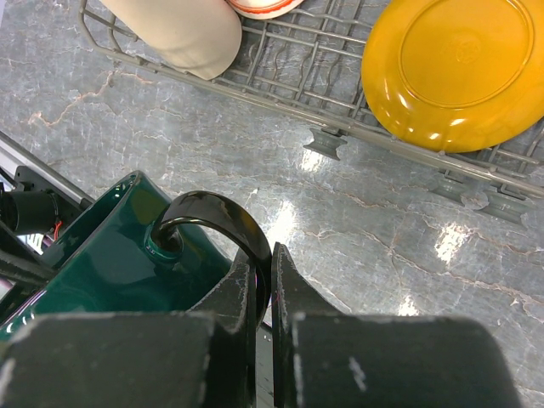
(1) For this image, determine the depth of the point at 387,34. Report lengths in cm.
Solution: ~27.4 centimeters.
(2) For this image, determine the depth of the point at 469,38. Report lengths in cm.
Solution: ~24.5 centimeters.
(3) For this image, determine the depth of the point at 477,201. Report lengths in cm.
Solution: ~27.7 centimeters.
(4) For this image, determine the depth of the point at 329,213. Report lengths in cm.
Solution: ~32.9 centimeters.
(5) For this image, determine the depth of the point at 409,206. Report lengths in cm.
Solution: ~29.8 centimeters.
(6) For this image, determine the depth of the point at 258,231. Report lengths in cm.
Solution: ~11.9 centimeters.
